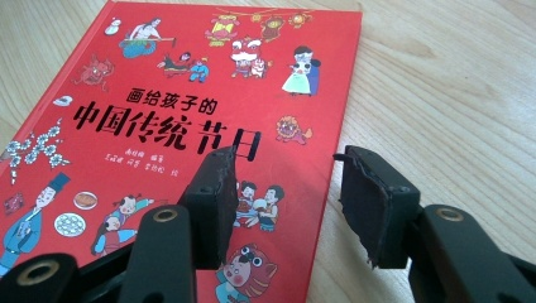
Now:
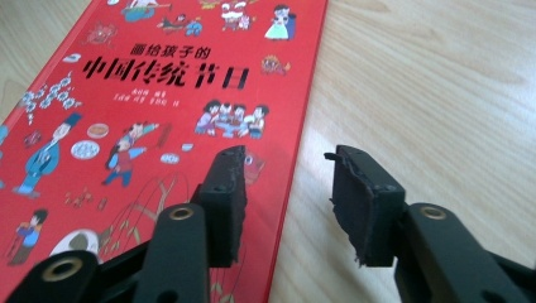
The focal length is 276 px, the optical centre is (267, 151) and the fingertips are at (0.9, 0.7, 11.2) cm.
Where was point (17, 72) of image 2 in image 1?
[7, 109]
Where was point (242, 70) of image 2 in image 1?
[253, 133]
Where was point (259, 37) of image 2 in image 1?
[275, 89]
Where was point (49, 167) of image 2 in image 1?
[29, 244]
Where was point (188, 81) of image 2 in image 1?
[190, 143]
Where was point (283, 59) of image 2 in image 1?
[304, 123]
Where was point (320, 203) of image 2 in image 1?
out of view
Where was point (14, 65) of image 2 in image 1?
[5, 99]
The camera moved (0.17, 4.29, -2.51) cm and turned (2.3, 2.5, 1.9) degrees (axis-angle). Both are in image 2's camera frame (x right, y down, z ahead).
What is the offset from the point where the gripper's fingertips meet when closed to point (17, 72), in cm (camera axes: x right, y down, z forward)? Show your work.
Same point in image 1: (7, 109)
Lens distortion: small
Without the rotation = (7, 109) rotated by (-2.3, -2.5, -1.9) degrees = (-17, 128)
Disparity in y = 128 - 72 = 56 px
Pixels from centre = 128 - 151 = -23 px
Depth = (focal length · move down - pixels from centre · move ahead) / disparity = (276 · 4.29 - (-23) · (-2.51)) / 56 = (1184.04 - 57.73) / 56 = 1126.31 / 56 = 20.1 cm
Right of the camera ≈ -18.4 cm
Down from the camera ≈ -5.8 cm
Offset = (right, down, depth) - fingertips = (-18.4, -5.8, 20.1) - (0.9, 0.7, 11.2) = (-19.3, -6.5, 8.9) cm
Would the fingertips close on that exact spot? no
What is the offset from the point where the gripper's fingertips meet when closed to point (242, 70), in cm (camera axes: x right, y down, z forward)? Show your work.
Same point in image 1: (253, 133)
Lens distortion: small
Without the rotation = (253, 133) rotated by (-2.3, -2.5, -1.9) degrees = (241, 145)
Disparity in y = 145 - 70 = 75 px
Pixels from centre = 145 - 151 = -6 px
Depth = (focal length · move down - pixels from centre · move ahead) / disparity = (276 · 4.29 - (-6) · (-2.51)) / 75 = (1184.04 - 15.06) / 75 = 1168.98 / 75 = 15.6 cm
Right of the camera = (x - centre x) · depth / focal length = (242 - 267) · 15.6 / 276 = -1.4 cm
Down from the camera = (y - centre y) · depth / focal length = (70 - 151) · 15.6 / 276 = -4.6 cm
Offset = (right, down, depth) - fingertips = (-1.4, -4.6, 15.6) - (0.9, 0.7, 11.2) = (-2.3, -5.3, 4.4) cm
Would the fingertips close on that exact spot? no
